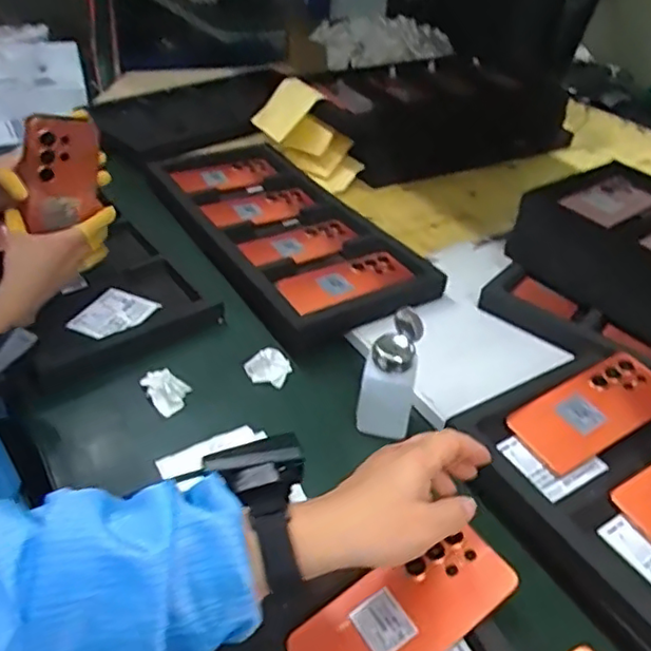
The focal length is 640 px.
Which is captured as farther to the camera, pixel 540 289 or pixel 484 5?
pixel 484 5

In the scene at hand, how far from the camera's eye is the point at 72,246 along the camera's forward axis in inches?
25.50

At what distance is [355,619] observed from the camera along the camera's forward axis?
475mm

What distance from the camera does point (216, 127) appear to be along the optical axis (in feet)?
3.201

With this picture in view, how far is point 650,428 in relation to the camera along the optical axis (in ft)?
1.972

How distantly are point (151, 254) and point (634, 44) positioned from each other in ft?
4.036

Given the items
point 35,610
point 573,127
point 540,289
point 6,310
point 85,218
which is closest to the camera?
point 35,610

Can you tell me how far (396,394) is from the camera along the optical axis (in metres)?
0.625

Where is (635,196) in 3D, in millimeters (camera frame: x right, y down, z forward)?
(389, -162, 791)

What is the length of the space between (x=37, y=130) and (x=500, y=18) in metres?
0.967

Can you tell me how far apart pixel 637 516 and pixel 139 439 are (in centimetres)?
46.4

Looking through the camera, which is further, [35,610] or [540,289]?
[540,289]

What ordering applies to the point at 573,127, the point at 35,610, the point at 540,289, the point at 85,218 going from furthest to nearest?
the point at 573,127
the point at 540,289
the point at 85,218
the point at 35,610

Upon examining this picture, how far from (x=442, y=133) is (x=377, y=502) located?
0.755 m

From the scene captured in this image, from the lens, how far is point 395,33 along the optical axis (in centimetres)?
111.9

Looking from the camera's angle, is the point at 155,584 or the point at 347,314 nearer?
the point at 155,584

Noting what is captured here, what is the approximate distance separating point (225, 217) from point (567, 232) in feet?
1.393

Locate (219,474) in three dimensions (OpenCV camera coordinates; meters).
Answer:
(-0.068, 0.095, 0.414)

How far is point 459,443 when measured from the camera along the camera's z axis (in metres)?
0.453

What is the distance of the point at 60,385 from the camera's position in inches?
24.58

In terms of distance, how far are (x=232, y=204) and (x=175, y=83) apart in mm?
320

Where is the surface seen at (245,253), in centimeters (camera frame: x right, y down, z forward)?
(-9.8, -8.8, 77.7)

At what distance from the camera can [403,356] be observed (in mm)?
588
